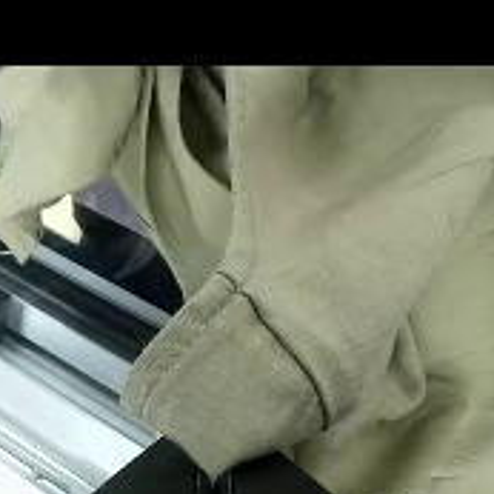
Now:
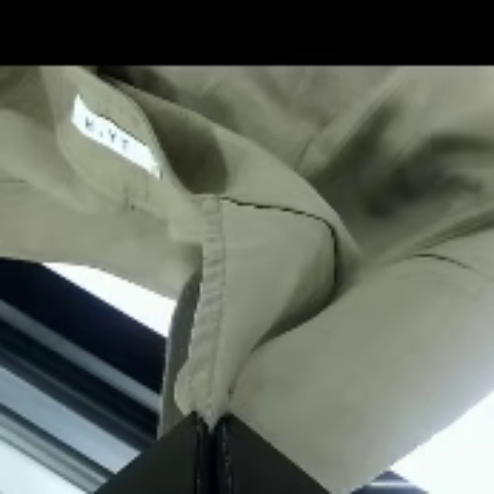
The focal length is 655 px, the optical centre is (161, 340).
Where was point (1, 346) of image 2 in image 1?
[41, 291]
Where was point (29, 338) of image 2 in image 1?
[66, 279]
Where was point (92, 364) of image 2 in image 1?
[127, 300]
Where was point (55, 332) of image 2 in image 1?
[90, 270]
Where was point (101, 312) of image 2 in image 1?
[130, 242]
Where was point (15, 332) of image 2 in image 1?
[53, 274]
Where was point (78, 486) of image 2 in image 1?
[124, 434]
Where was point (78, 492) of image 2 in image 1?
[124, 441]
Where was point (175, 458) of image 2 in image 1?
on the gripper
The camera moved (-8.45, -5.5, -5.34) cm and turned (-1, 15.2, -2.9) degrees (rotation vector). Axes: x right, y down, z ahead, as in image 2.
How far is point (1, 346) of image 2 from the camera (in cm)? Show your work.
In image 1: (41, 291)
Lens distortion: small
Without the rotation = (41, 291) rotated by (1, -15.2, 2.9) degrees = (-150, 263)
Parallax in x = -150 - 1 = -151 px
Pixels from centre = -150 - 161 = -311 px
Depth = (focal length * move right - pixels from centre * move ahead) / parallax = (655 * (-8.45) - (-311) * (-5.34)) / (-151) = (-5534.75 - 1660.74) / (-151) = -7195.49 / (-151) = 47.7 cm
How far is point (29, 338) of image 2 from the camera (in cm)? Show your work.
In image 1: (66, 279)
Lens distortion: small
Without the rotation = (66, 279) rotated by (1, -15.2, 2.9) degrees = (-120, 252)
Parallax in x = -120 - 29 = -149 px
Pixels from centre = -120 - 161 = -281 px
Depth = (focal length * move right - pixels from centre * move ahead) / parallax = (655 * (-8.45) - (-281) * (-5.34)) / (-149) = (-5534.75 - 1500.54) / (-149) = -7035.29 / (-149) = 47.2 cm
